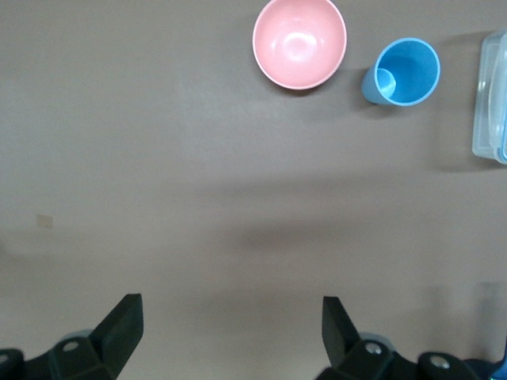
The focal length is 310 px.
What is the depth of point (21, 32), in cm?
50.6
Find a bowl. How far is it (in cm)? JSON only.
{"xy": [299, 35], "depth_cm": 47.6}
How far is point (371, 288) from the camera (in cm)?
55.6
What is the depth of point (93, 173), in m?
0.541
